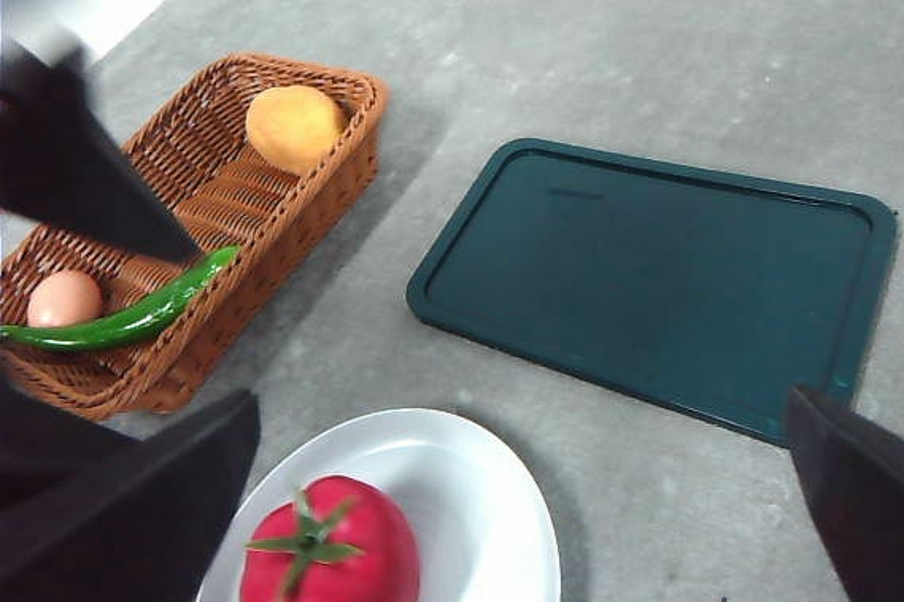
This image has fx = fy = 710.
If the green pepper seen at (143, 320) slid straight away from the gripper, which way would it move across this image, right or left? left
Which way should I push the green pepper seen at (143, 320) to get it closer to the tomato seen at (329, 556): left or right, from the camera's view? right
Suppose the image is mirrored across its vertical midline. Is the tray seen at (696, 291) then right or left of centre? left
